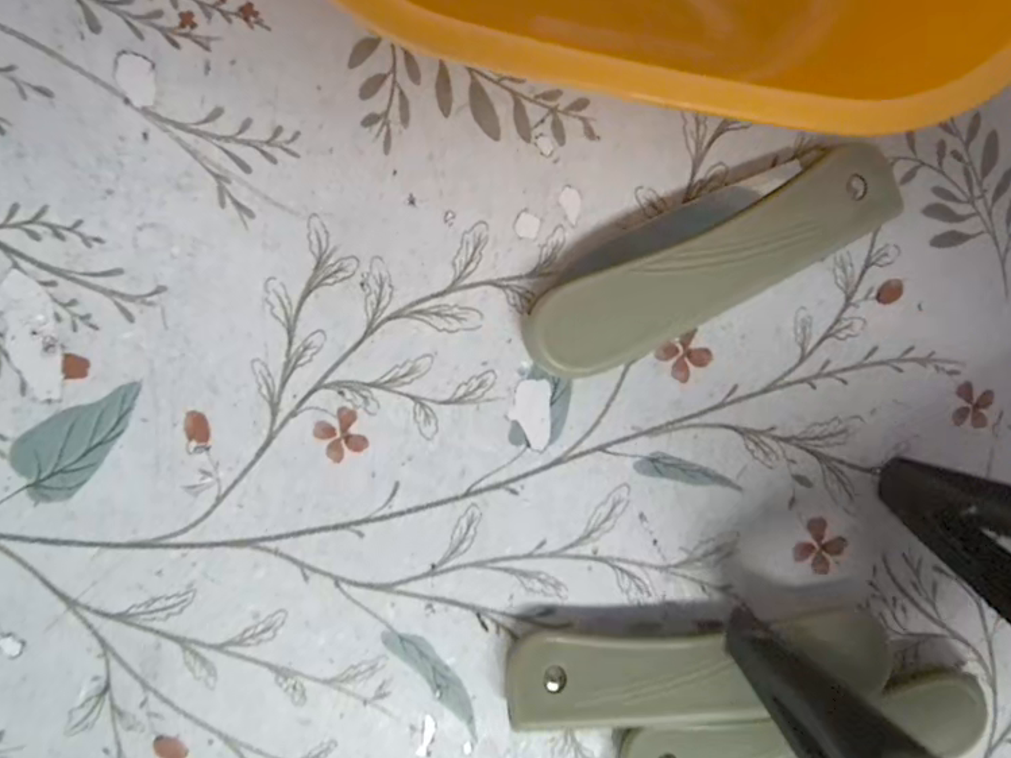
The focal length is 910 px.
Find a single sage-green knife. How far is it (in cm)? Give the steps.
Pixel: (714, 260)
Edges: (529, 351), (886, 159)
Size in pixels = sqrt((886 - 529)^2 + (351 - 159)^2) = 405 px
True size ≈ 10.1 cm
Depth = focal length * true size / size in pixels = 910 * 10.1 / 405 = 22.7 cm
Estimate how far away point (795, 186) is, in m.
0.223
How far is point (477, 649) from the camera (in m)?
0.224
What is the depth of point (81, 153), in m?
0.204
